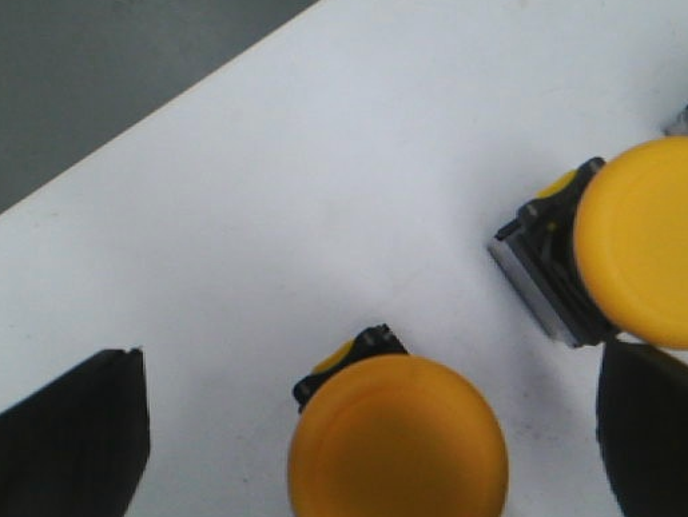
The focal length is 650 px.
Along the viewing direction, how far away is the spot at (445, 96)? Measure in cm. 19.3 cm
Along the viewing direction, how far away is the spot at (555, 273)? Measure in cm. 15.0 cm
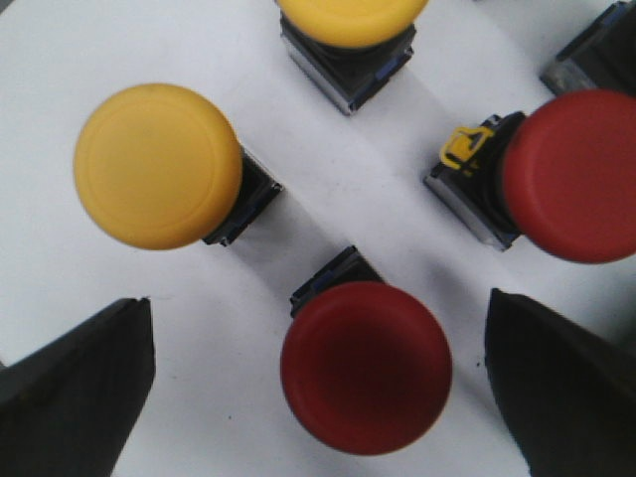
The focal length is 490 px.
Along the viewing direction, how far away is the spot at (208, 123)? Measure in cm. 11.0 cm
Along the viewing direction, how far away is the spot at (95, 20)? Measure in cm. 18.6 cm
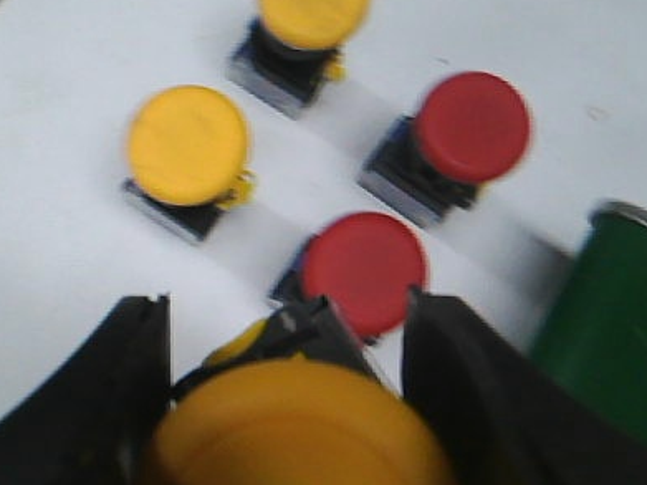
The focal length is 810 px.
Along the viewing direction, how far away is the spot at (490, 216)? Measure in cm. 33.4 cm
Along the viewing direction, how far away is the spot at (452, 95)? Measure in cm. 25.9 cm
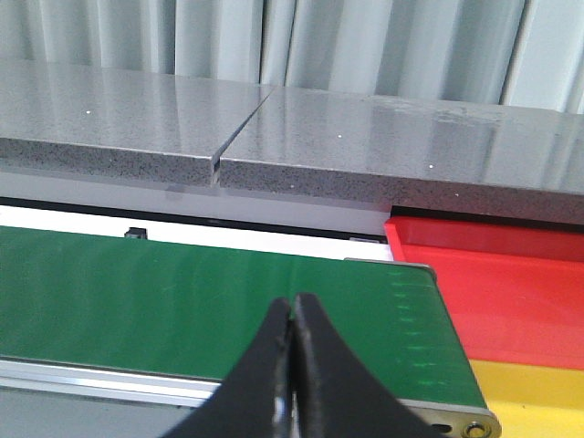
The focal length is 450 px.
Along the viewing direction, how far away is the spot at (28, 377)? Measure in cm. 26.0 cm
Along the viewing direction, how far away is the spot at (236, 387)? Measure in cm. 7.4 cm
